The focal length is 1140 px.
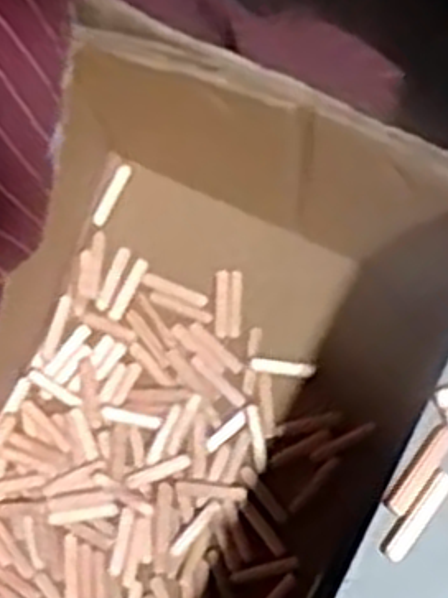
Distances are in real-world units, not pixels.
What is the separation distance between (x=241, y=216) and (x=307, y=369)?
2.97 inches

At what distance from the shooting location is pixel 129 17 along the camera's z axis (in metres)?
0.435

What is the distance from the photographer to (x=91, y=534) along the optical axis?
479mm

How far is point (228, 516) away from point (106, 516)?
0.167ft

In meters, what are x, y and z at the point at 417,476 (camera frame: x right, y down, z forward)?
(0.057, 0.052, 0.329)

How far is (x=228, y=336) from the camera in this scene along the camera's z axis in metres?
0.505

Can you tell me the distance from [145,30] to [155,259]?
0.116 meters

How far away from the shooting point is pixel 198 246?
1.697 ft

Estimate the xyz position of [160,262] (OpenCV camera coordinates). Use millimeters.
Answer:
(-28, -15, 516)

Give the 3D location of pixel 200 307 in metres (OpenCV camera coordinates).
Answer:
(-0.010, 0.004, 0.510)

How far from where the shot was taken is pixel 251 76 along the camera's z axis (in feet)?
1.381

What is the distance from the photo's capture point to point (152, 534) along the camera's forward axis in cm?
47.5

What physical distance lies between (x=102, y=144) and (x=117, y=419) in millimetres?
125

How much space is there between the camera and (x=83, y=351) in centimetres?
50.4

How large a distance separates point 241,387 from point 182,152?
0.363 feet

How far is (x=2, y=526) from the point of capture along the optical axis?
483 mm

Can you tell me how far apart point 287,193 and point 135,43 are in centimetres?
11.6

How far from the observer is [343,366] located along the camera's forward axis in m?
0.498
